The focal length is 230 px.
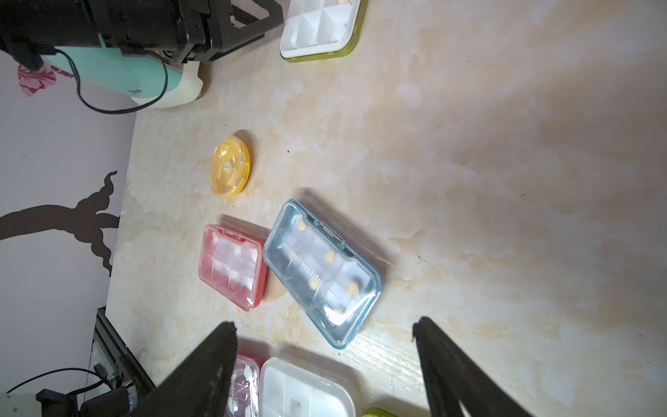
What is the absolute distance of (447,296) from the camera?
0.161 m

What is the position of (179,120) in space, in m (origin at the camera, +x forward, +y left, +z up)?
(0.451, 0.286, 0.150)

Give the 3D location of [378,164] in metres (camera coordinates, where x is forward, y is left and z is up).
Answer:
(0.203, -0.045, 0.032)

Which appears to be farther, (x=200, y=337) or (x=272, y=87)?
(x=200, y=337)

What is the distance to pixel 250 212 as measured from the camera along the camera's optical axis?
29.4cm

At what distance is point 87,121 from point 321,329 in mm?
721

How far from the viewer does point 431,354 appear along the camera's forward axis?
0.088 m

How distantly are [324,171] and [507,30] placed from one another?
168 millimetres

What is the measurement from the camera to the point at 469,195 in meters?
0.162

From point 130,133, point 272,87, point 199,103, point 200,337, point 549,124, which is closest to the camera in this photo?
point 549,124

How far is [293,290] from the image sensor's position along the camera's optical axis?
0.692 ft

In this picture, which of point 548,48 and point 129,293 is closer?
point 548,48

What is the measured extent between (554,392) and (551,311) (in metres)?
0.039

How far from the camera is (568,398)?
12.4cm

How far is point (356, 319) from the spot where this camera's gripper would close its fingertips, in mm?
89

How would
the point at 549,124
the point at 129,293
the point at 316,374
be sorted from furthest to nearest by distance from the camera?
the point at 129,293
the point at 316,374
the point at 549,124

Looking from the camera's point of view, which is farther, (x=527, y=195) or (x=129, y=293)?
(x=129, y=293)

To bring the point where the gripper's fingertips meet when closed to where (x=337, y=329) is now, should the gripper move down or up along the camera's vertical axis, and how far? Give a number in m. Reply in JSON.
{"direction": "down", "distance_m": 0.042}

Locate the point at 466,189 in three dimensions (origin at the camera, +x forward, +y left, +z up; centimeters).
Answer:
(16.3, -9.7, 0.9)

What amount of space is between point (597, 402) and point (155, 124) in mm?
712

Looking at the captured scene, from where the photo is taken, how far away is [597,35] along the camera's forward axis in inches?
5.32

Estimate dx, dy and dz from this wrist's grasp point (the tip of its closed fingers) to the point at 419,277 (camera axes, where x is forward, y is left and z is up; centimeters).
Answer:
(7.8, -6.7, 0.0)

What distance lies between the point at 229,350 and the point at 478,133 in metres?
0.189

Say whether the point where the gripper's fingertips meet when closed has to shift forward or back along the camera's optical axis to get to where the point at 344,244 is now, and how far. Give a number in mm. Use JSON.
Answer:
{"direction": "forward", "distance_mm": 95}

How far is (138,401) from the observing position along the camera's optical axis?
0.391 metres

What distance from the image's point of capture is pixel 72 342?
571 mm

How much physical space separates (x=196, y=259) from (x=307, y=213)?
0.777ft
